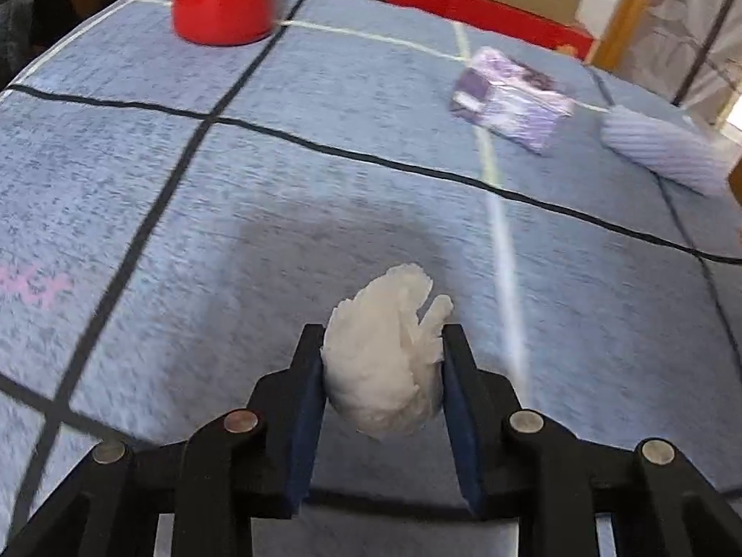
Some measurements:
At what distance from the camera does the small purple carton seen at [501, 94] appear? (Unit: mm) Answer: 263 millimeters, roughly.
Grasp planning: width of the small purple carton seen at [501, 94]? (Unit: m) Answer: My estimate is 0.067 meters.
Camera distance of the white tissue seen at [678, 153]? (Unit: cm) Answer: Depth: 29.0 centimeters.
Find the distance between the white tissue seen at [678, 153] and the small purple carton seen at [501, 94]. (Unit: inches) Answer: roughly 6.3 inches
